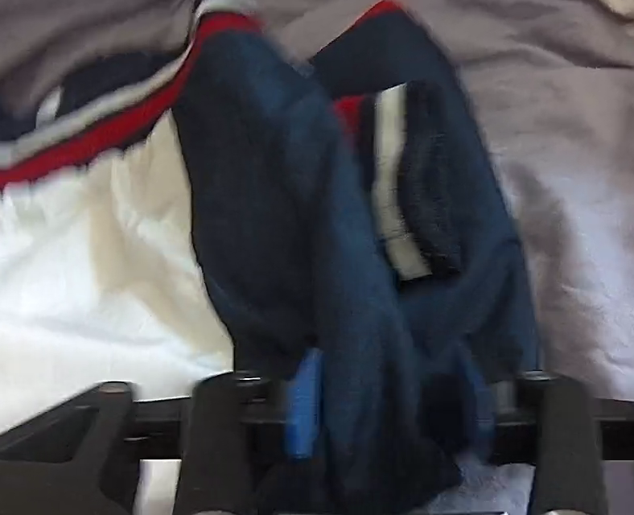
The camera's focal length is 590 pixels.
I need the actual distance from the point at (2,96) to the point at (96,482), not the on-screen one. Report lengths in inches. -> 16.1
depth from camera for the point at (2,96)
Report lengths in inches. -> 15.4
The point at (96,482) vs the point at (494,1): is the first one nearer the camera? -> Yep
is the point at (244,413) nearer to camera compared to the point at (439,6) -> Yep
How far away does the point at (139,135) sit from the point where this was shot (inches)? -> 11.8
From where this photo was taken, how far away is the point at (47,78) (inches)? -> 15.7
